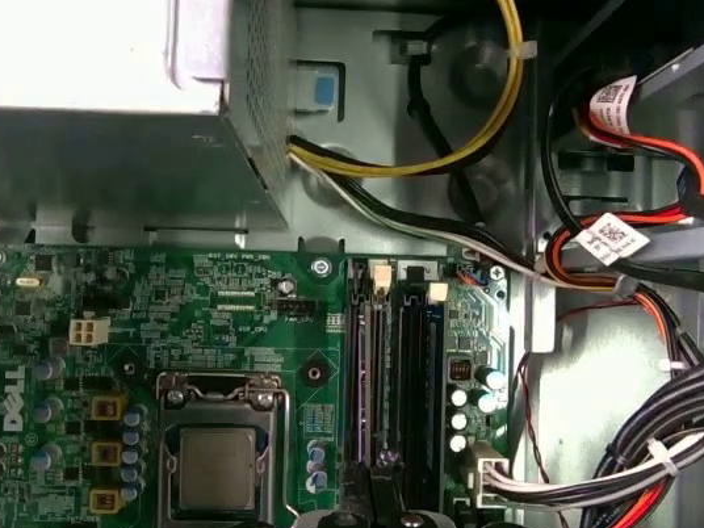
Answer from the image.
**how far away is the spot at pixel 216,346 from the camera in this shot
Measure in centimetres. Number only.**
21

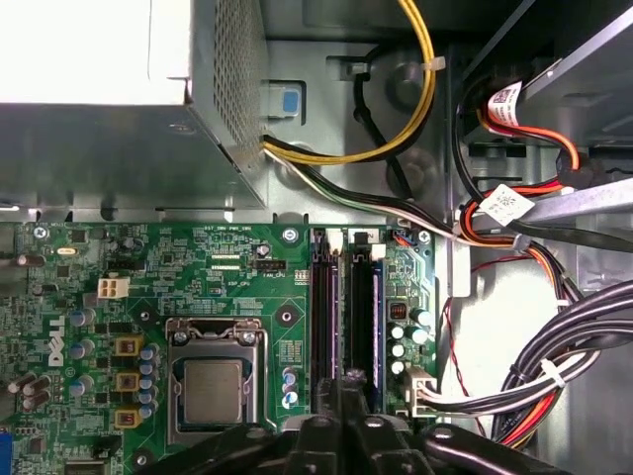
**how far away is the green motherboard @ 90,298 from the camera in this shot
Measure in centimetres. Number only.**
20

